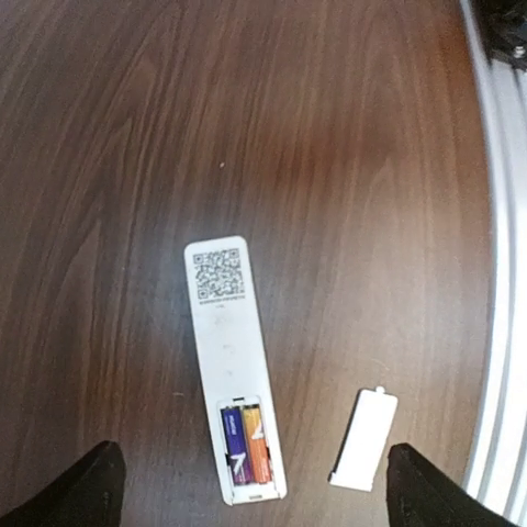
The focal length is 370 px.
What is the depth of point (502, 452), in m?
0.193
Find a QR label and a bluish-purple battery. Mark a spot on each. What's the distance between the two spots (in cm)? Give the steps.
QR label: pixel (217, 268), depth ≈ 20.1 cm
Bluish-purple battery: pixel (239, 461), depth ≈ 18.2 cm
Offset in the image plane ≈ 10.4 cm
Depth offset = 20.1 - 18.2 = 1.9 cm
Distance = √(offset in the image plane² + depth offset²) = √(10.4² + 1.9²) = 10.6 cm
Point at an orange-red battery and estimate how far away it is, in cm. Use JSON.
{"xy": [253, 414], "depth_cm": 18.7}
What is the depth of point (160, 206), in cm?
23.2
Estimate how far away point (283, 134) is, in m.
0.240
